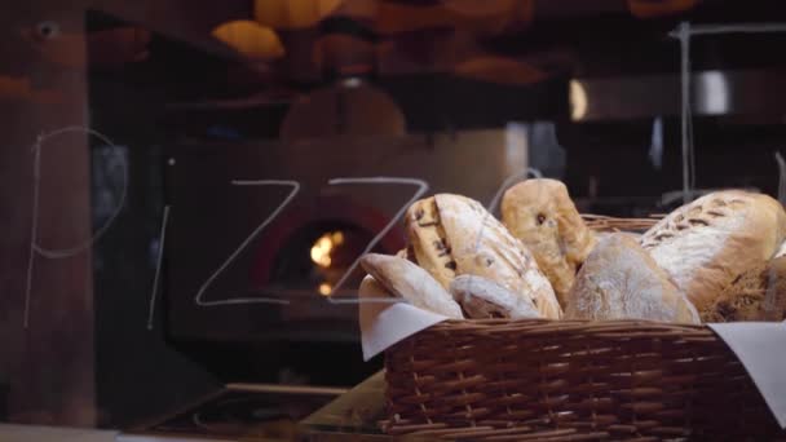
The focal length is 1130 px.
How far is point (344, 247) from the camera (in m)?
1.648
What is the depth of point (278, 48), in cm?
172.4
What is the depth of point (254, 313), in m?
1.699
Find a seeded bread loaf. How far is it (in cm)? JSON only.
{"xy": [475, 248], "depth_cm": 139.8}
